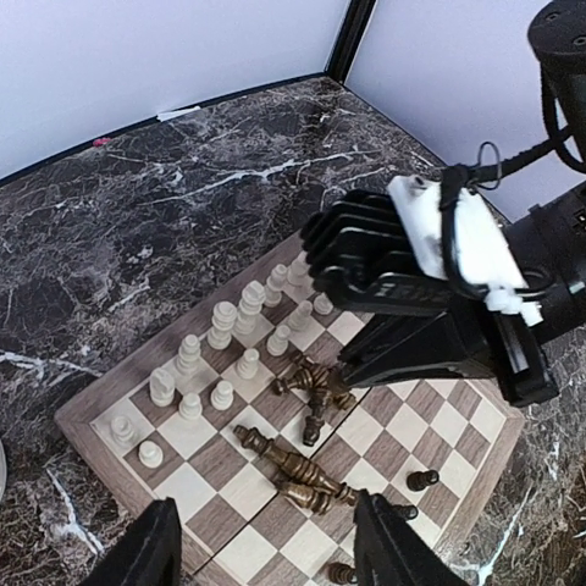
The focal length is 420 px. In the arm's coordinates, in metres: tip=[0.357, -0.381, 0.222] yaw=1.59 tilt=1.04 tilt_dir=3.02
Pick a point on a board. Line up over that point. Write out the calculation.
Board: pixel (245, 536)
Going straight down, the gripper lands at: (206, 536)
Offset right in the picture: about 0.026 m
Offset up in the picture: about 0.000 m
Picture right, in the arm's axes = (cos(yaw), sin(yaw)) = (cos(1.59), sin(1.59)) = (-0.019, 1.000)
Picture up, in the arm's axes = (-sin(yaw), cos(yaw)) = (-1.000, -0.019)
Move = offset right * picture right + offset up * picture up = 0.026 * (-0.019, 1.000) + 0.000 * (-1.000, -0.019) = (0.000, 0.026) m
New position = tip + move = (0.357, -0.381) + (0.000, 0.026) = (0.357, -0.355) m
Length of the move = sqrt(0.000^2 + 0.026^2) = 0.026 m
Lined up before moving (within 0.02 m)? 0.026 >= 0.02, so no
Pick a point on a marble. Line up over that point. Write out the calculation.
Marble: pixel (20, 296)
Going straight down, the gripper lands at: (206, 536)
Offset right in the picture: about -0.172 m
Offset up in the picture: about 0.179 m
Picture right, in the arm's axes = (cos(yaw), sin(yaw)) = (cos(1.59), sin(1.59)) = (-0.019, 1.000)
Picture up, in the arm's axes = (-sin(yaw), cos(yaw)) = (-1.000, -0.019)
Move = offset right * picture right + offset up * picture up = -0.172 * (-0.019, 1.000) + 0.179 * (-1.000, -0.019) = (-0.176, -0.175) m
New position = tip + move = (0.357, -0.381) + (-0.176, -0.175) = (0.181, -0.556) m
Length of the move = sqrt((-0.176)^2 + (-0.175)^2) = 0.248 m
Lined up before moving (within 0.02 m)? 0.248 >= 0.02, so no
